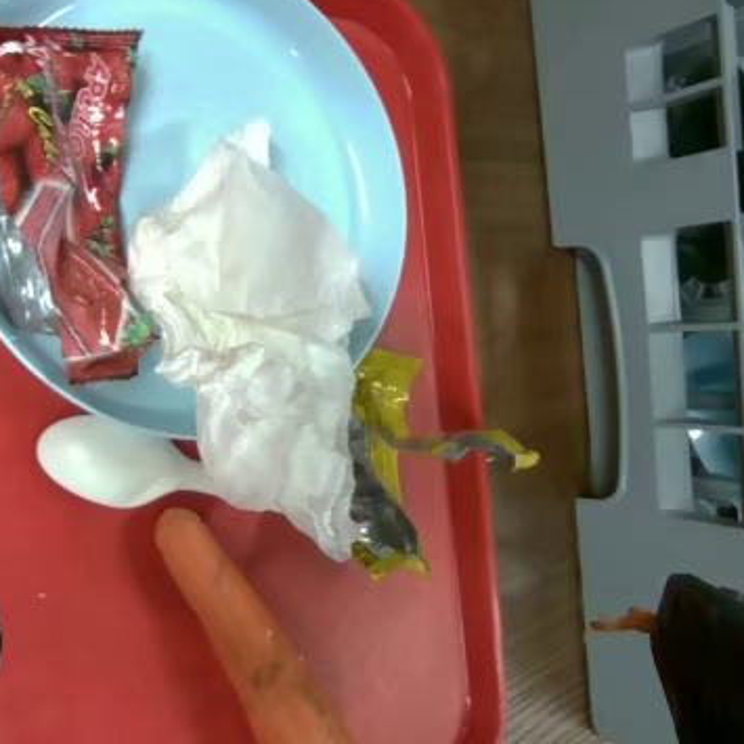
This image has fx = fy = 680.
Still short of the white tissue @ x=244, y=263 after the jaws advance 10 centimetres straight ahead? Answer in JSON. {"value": true}
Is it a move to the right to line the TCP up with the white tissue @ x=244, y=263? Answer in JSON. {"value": false}
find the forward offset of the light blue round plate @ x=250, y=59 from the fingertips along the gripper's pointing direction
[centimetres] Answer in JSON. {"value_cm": 23}
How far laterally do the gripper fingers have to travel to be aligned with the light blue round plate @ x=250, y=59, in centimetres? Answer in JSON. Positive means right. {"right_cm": -3}
